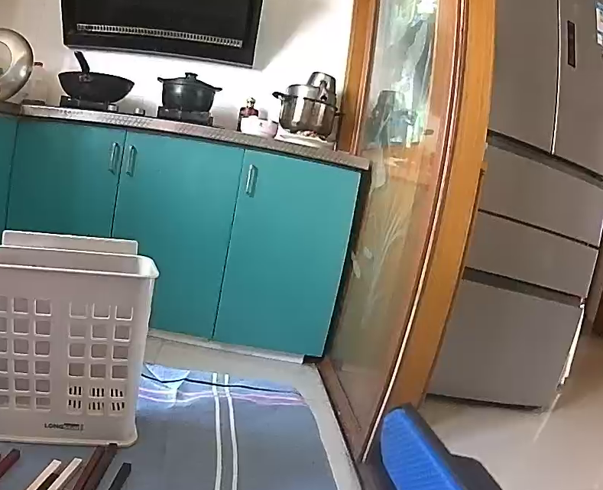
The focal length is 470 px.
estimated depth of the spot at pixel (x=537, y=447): 1.48 m
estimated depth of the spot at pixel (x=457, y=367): 1.67 m
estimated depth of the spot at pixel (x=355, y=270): 1.68 m
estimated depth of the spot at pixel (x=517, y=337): 1.68 m
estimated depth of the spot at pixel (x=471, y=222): 1.36 m
